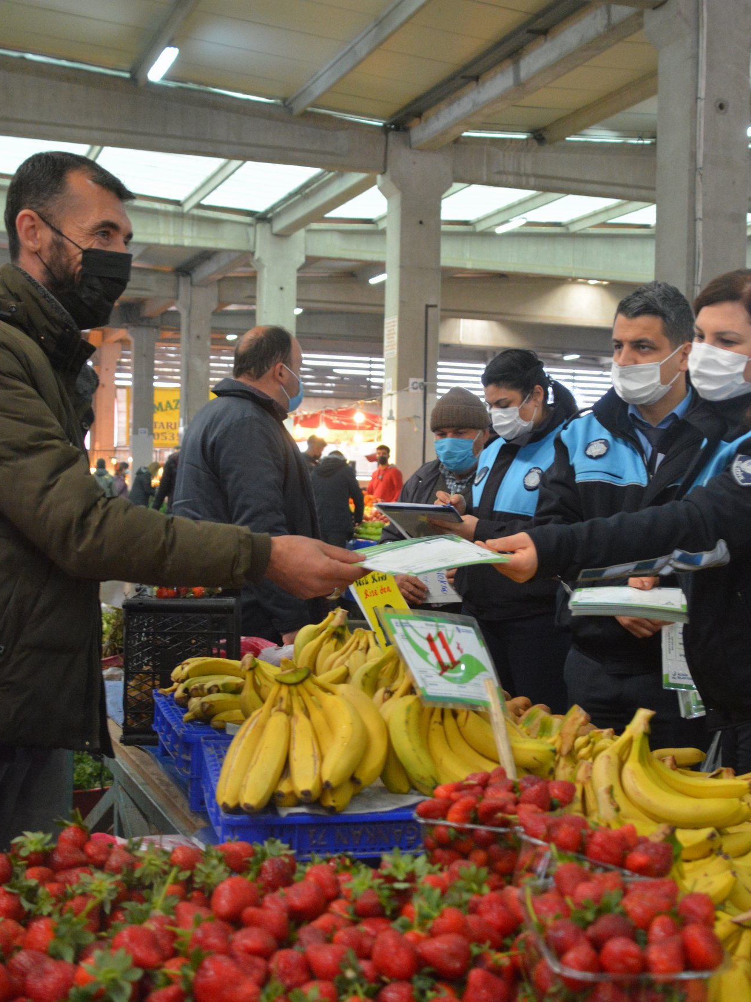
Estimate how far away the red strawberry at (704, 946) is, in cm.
100.7
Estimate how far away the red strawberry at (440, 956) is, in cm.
115.9
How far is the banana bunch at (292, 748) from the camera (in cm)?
187.8
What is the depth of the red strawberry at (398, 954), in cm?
115.6
